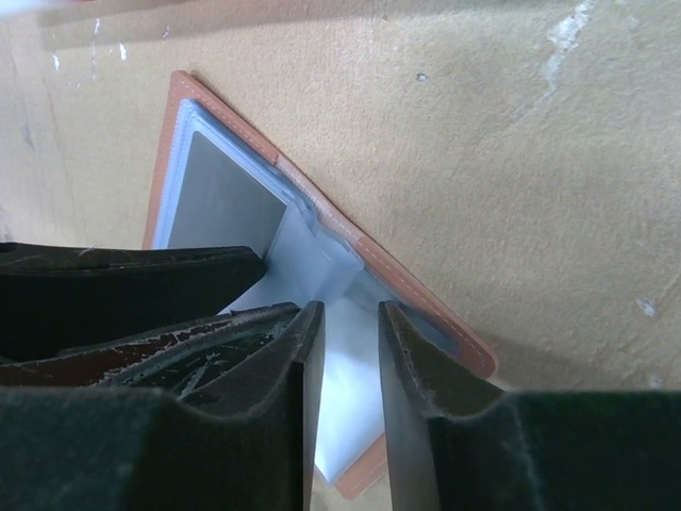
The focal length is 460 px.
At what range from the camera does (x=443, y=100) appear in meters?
0.12

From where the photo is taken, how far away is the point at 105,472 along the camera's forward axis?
34 mm

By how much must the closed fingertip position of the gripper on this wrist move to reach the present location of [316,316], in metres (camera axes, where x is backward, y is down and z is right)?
(0.013, 0.000, -0.010)

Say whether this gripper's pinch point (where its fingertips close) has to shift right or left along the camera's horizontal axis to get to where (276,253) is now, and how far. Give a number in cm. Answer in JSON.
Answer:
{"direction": "left", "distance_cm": 2.7}

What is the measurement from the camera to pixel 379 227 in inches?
5.79

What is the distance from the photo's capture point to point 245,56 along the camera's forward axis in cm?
16.2

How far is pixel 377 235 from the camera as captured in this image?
5.87 inches

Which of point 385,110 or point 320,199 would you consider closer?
point 385,110

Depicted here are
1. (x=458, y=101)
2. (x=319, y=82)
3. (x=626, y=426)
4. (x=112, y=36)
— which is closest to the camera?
(x=626, y=426)

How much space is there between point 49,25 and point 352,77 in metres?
0.20

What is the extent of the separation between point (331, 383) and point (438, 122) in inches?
4.32

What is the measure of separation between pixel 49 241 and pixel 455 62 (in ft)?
1.12

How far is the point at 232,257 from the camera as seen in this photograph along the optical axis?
167mm

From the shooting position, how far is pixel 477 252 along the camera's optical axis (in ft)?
0.42

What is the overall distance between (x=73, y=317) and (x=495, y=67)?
13.8 cm

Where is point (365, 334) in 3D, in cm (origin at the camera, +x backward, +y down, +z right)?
(-16.3, 2.8, 0.9)

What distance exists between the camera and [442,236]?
0.13 metres

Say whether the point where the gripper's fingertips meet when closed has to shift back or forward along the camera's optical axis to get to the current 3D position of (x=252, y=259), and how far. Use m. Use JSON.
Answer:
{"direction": "forward", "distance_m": 0.024}

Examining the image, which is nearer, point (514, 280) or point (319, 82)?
point (514, 280)

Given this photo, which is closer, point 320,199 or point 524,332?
point 524,332

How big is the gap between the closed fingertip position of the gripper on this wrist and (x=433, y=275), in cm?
2.9

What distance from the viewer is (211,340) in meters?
0.13

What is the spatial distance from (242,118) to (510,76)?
100mm

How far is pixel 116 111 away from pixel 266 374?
0.19 meters

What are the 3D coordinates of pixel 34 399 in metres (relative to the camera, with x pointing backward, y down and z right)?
(-0.034, 0.011, -0.022)

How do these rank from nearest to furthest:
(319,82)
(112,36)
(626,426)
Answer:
(626,426) → (319,82) → (112,36)

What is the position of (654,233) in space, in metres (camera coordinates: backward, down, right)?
(-0.099, -0.005, 0.069)
